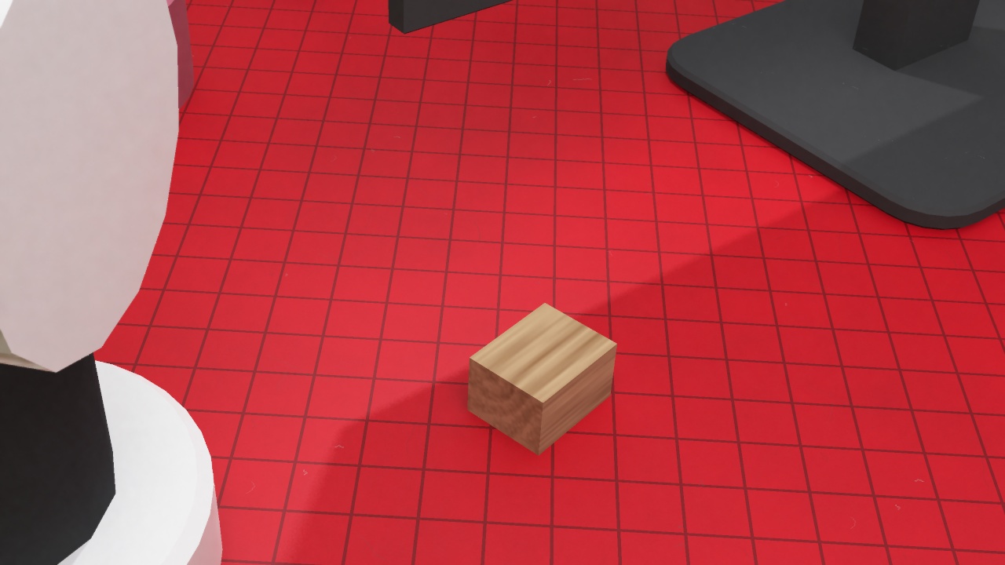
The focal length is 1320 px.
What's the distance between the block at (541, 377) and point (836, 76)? Best guess: 26.3 centimeters.
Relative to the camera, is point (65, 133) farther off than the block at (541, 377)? nope
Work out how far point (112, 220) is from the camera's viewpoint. Estimated at 28.4 centimeters.
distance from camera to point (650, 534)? Somewhere near 39.2 centimeters.
